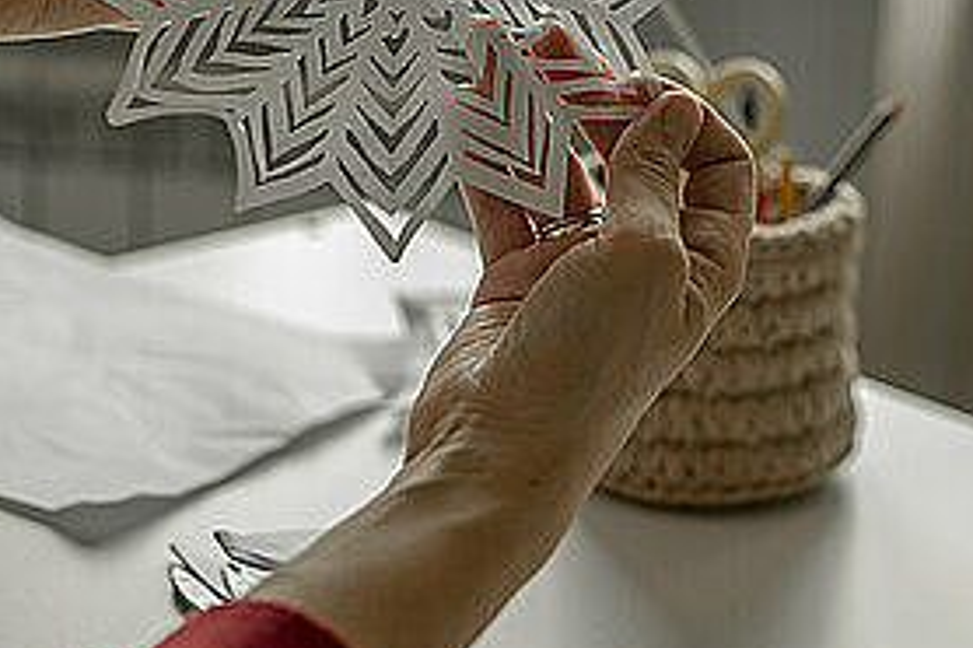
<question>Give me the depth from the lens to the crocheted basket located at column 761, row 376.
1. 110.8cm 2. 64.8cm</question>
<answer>1</answer>
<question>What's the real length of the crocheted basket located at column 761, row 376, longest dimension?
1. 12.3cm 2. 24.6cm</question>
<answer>1</answer>
